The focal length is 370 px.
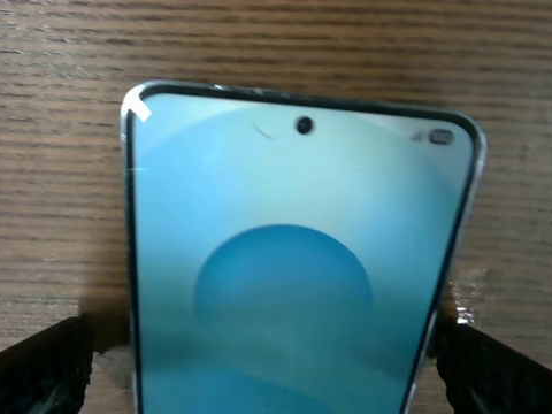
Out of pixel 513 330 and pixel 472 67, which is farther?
pixel 513 330

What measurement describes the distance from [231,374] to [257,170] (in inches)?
2.01

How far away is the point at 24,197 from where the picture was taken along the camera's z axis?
0.277 ft

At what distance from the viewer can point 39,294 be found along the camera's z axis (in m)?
0.093

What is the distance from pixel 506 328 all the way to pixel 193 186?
0.089 meters

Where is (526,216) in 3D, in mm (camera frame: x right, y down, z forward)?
(59, 2, 88)

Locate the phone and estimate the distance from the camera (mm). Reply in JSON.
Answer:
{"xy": [299, 265], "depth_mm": 80}

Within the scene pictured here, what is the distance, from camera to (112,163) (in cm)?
8.2

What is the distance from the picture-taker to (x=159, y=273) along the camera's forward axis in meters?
0.082

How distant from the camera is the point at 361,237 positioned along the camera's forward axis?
0.260 ft

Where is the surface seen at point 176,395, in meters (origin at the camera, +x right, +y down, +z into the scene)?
(-0.025, 0.047, 0.093)

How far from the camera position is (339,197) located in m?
0.076

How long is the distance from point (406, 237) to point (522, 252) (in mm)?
35

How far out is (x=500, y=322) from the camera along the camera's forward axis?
0.097 m

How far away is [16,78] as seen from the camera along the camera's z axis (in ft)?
0.249
